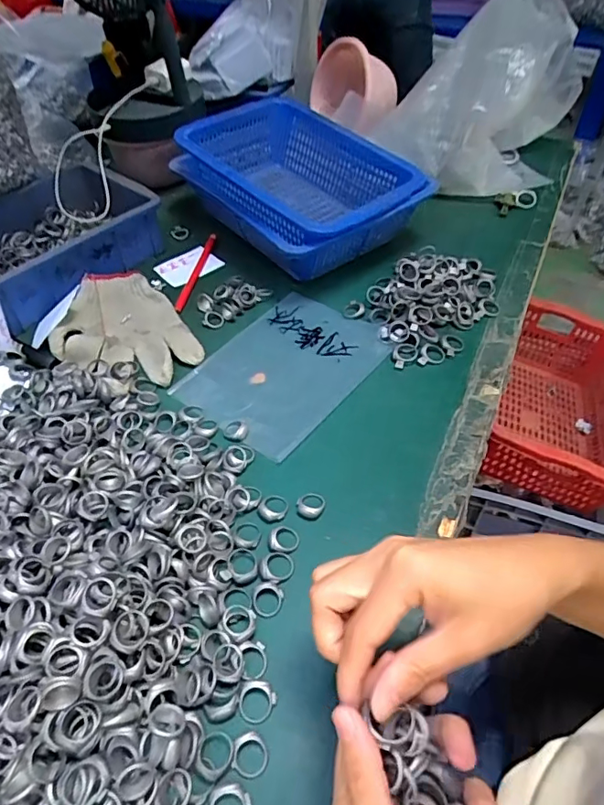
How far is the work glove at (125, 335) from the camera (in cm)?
55.1
